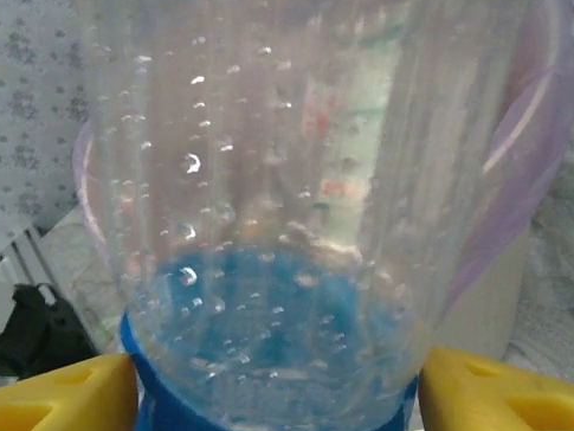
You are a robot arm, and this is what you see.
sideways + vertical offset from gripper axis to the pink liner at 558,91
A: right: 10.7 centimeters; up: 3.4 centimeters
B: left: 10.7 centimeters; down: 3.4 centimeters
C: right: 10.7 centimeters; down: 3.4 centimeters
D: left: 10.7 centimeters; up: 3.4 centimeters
A
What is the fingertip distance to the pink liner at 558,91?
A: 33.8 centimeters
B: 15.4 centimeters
B
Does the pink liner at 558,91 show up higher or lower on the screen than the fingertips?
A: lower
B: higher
B
